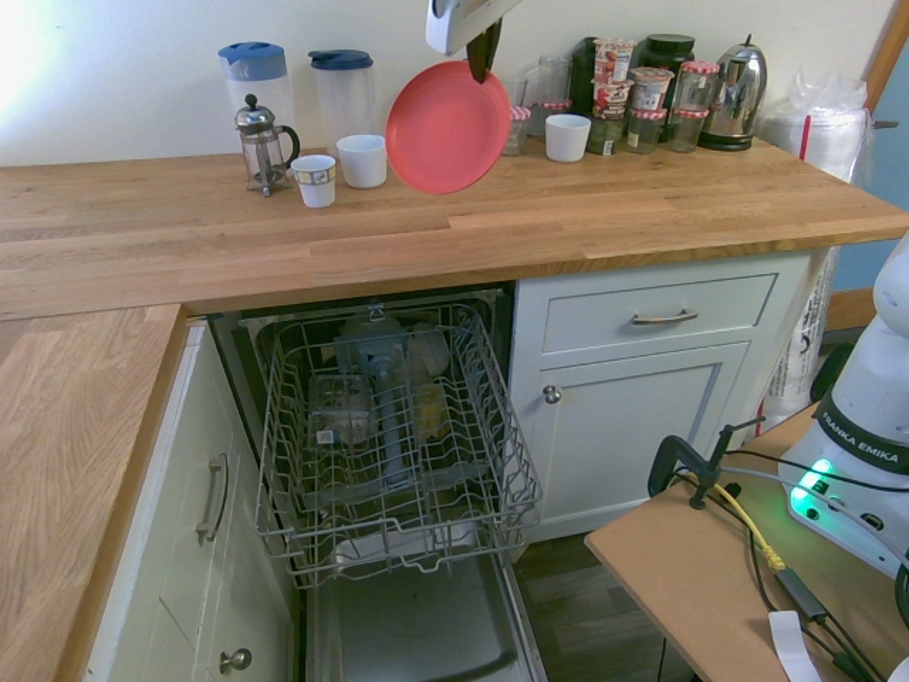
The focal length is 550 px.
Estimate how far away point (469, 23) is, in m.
0.666
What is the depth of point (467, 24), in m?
0.666
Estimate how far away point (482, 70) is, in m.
0.777
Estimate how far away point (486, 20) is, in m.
0.691
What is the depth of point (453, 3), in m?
0.620
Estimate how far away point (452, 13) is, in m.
0.628
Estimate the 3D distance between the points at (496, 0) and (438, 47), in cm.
9.6
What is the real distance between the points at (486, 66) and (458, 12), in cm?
15.1
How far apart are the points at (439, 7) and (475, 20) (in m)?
0.063
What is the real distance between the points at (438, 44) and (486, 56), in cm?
12.0
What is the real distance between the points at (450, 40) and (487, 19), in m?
0.072
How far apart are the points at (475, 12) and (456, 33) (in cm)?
3.5
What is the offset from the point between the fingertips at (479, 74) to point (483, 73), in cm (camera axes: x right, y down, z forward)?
0.5, 0.6, -1.6
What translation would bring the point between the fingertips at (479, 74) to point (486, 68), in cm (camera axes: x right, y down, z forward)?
0.9, 0.0, -1.6
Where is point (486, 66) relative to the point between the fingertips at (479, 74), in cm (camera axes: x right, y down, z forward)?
0.9, -0.1, -2.2
